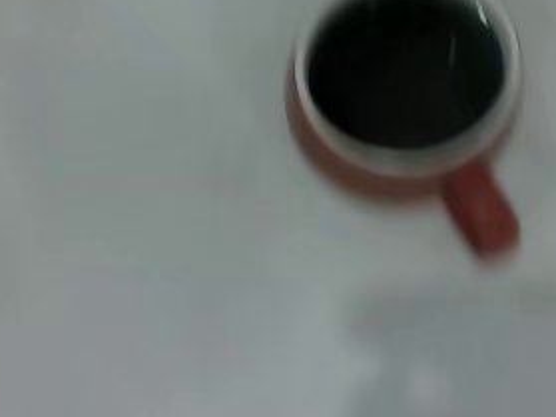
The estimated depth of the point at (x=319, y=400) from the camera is 52 centimetres.
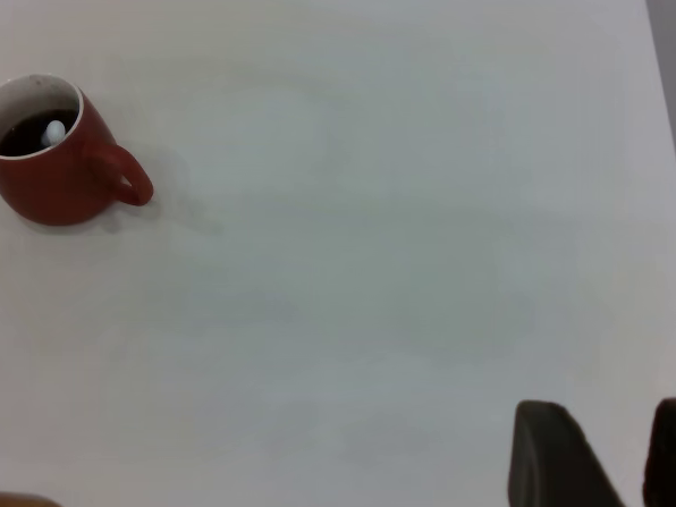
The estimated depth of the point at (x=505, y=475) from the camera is 46 centimetres.
